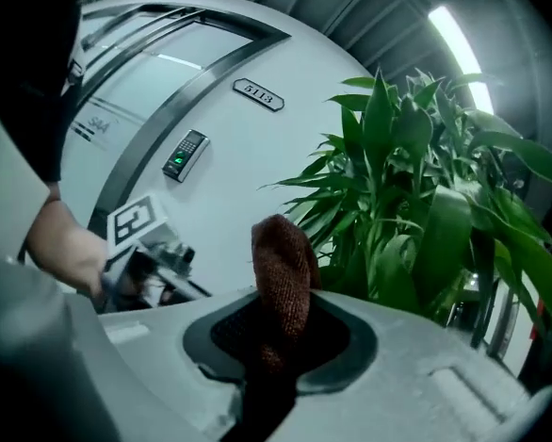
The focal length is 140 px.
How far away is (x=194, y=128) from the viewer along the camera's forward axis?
0.45 m

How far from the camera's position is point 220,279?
1.521ft

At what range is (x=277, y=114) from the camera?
557 millimetres

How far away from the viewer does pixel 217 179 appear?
1.561ft

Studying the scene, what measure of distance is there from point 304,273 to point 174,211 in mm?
503

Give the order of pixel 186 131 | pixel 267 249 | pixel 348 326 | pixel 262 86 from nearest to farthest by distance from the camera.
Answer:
1. pixel 348 326
2. pixel 267 249
3. pixel 186 131
4. pixel 262 86

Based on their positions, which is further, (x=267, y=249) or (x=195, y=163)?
(x=195, y=163)

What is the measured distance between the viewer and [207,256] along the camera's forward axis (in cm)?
45.5

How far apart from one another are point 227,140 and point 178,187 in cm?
24.9

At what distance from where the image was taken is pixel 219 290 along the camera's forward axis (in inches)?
18.03

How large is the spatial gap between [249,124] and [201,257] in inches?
21.42

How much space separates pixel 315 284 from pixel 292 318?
0.03 m

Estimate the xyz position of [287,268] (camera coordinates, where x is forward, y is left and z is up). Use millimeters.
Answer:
(84, -7, -29)

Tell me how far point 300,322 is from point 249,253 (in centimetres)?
43.9

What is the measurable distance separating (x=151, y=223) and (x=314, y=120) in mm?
788

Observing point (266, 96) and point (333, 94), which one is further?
point (333, 94)

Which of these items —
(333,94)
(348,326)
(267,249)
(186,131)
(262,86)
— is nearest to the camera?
(348,326)

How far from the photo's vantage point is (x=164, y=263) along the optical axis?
125 mm

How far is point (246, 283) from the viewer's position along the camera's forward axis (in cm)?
48.9

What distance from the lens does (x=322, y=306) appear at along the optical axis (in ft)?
0.25

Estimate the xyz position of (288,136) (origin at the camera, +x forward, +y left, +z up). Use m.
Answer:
(0.567, -0.053, 0.375)

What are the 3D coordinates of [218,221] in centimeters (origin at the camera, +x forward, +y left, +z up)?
(47.2, 19.9, -0.1)

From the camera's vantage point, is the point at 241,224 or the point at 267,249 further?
the point at 241,224
